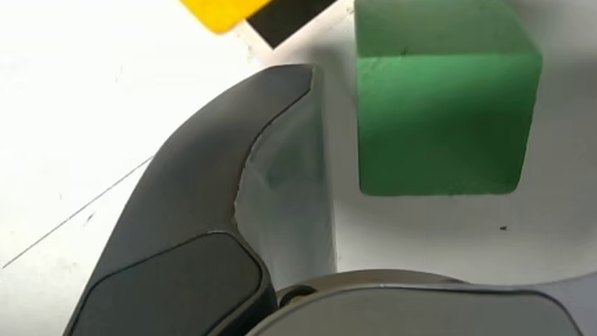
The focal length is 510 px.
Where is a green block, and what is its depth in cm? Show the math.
Position in the image: (448, 62)
Edges: (358, 96), (535, 92)
Size in pixels = sqrt((535 - 358)**2 + (96 - 92)**2) = 177 px
Actual size ~ 3.8 cm
Depth = focal length * actual size / size in pixels = 510 * 3.8 / 177 = 10.9 cm
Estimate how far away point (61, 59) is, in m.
0.160
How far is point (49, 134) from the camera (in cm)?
17.6
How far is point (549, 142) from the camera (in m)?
0.167
